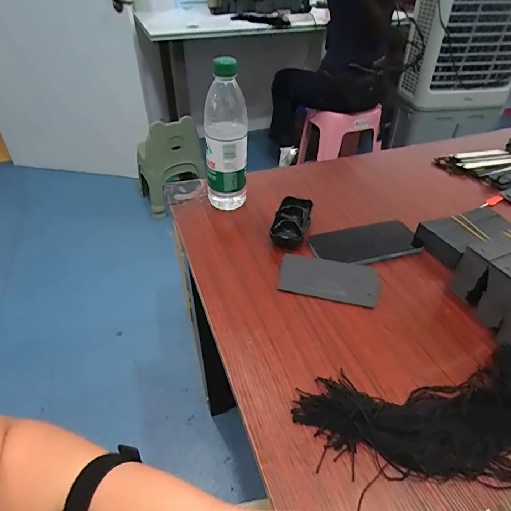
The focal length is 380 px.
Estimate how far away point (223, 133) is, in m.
0.542
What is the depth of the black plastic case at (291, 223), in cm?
58.1
